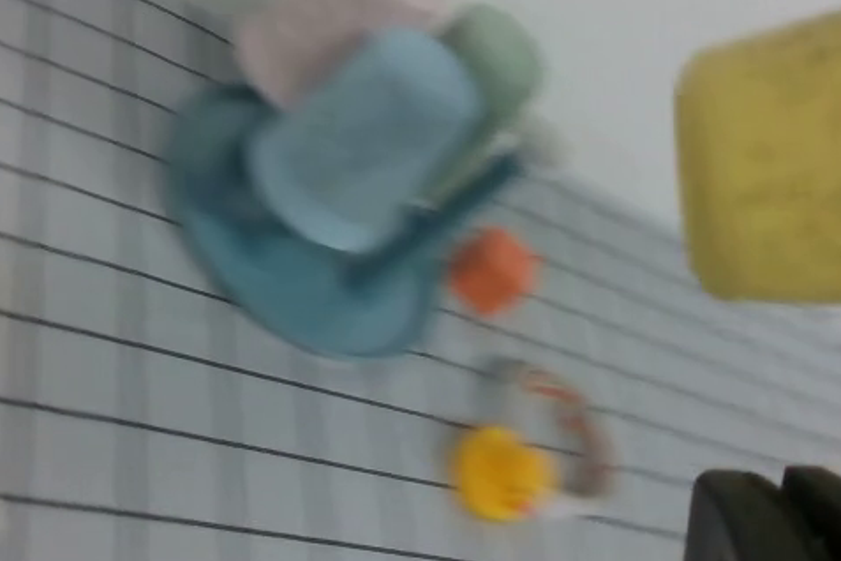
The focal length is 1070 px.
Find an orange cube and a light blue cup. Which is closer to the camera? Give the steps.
Orange cube: pixel (494, 265), depth ≈ 59.9 cm
Light blue cup: pixel (341, 163), depth ≈ 43.9 cm
Compare the depths: 43.9 < 59.9
Answer: light blue cup
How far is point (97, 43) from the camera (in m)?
0.588
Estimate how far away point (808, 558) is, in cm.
9.4
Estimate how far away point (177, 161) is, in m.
0.520
